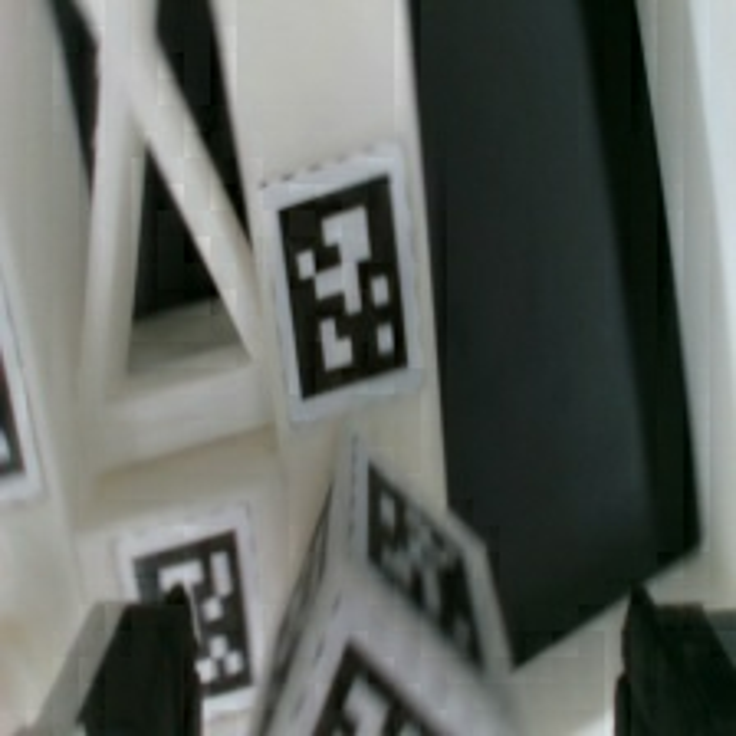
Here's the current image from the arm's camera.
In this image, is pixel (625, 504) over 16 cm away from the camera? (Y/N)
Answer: Y
